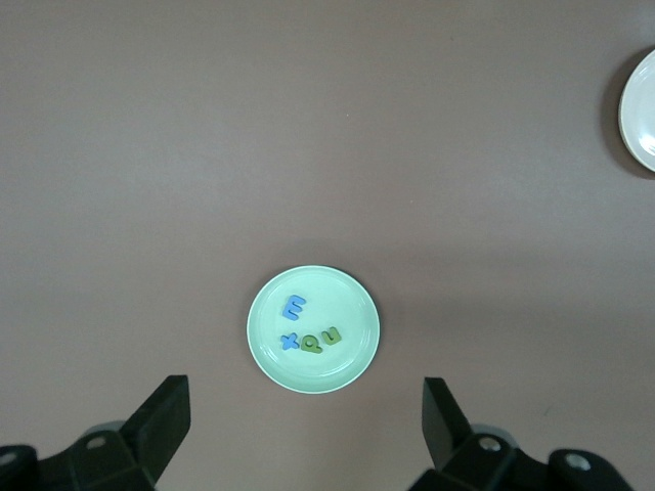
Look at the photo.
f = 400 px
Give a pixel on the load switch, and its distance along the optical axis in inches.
not visible
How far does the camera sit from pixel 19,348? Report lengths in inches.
24 inches
